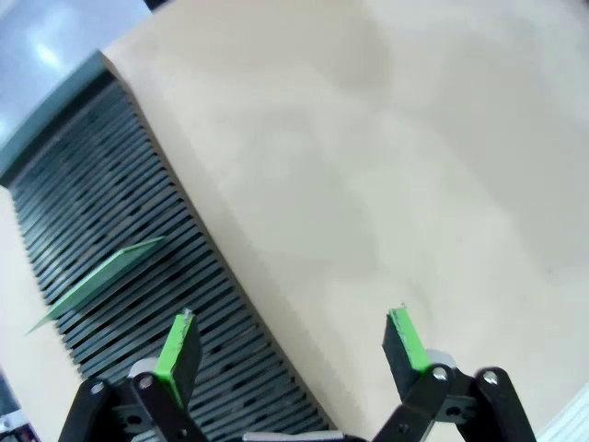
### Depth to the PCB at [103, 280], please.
23.6 centimetres.

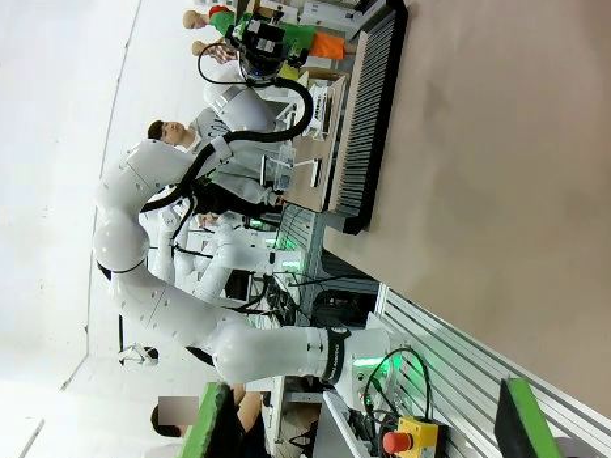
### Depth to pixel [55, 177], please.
485.1 centimetres.

